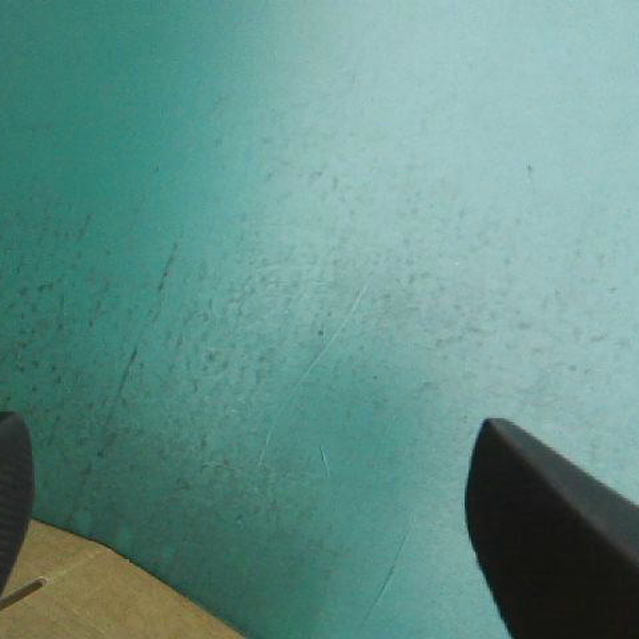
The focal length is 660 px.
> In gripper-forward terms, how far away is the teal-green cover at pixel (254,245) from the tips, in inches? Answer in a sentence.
The axial distance from the jaws to the teal-green cover at pixel (254,245) is 8 inches.
